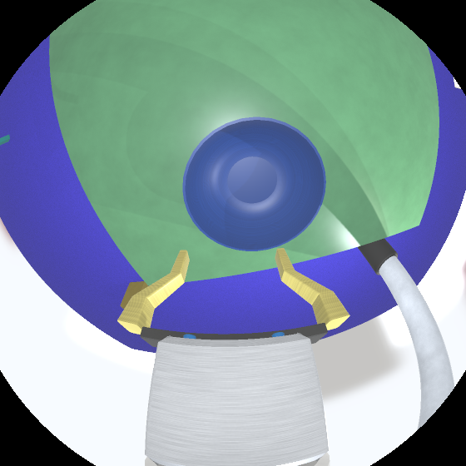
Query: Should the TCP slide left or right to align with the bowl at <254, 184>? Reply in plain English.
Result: Should be right.
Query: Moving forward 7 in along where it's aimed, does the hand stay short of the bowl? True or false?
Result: false
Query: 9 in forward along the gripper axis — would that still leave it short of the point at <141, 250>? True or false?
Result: false
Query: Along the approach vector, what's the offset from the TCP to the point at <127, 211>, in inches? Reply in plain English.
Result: 5.4 in along the approach axis.
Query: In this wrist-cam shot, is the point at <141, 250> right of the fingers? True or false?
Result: false
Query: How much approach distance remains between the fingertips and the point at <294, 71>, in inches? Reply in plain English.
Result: Close to 5.4 in.
